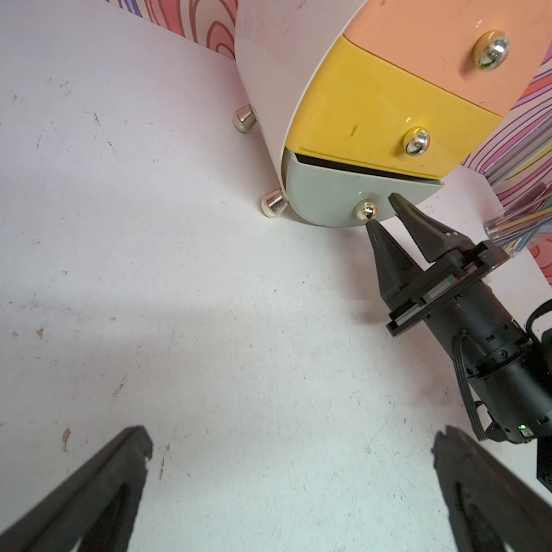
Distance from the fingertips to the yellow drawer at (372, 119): 0.22 m.
